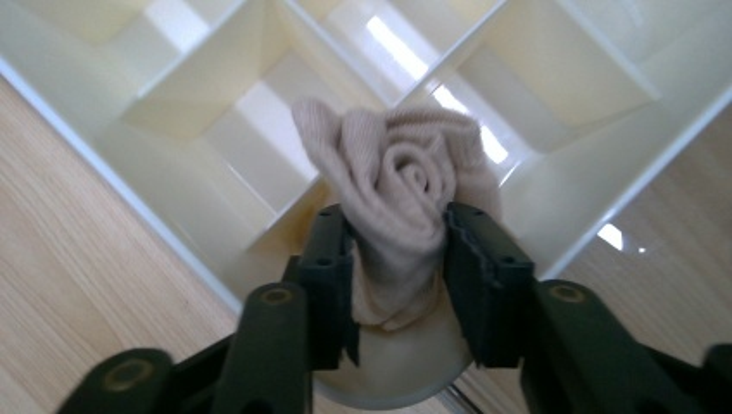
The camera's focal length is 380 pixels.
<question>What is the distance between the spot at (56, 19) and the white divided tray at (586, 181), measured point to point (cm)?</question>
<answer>19.6</answer>
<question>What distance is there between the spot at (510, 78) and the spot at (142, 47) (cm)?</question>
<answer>16.2</answer>
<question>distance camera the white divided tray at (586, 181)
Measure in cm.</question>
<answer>11.4</answer>
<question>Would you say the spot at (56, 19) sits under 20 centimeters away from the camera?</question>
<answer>Yes.</answer>
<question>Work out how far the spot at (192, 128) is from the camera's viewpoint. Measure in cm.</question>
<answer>15.4</answer>
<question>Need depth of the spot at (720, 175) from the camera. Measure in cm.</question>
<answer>16.9</answer>
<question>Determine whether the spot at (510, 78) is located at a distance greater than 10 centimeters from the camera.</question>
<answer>Yes.</answer>
